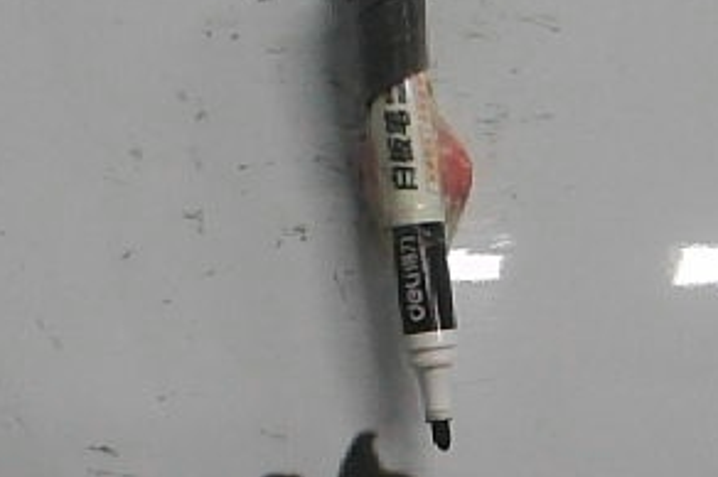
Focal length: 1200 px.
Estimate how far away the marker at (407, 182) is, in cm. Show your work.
Real size ≈ 1.9 cm
Edges: (369, 187), (440, 179)
Size in pixels = √((440 − 369)² + (187 − 179)²) = 71 px
Distance = focal length × real size ÷ size in pixels = 1200 × 1.9 ÷ 71 = 32.1 cm
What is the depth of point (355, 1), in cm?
32.0
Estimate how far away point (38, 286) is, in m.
0.344
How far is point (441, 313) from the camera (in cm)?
30.1
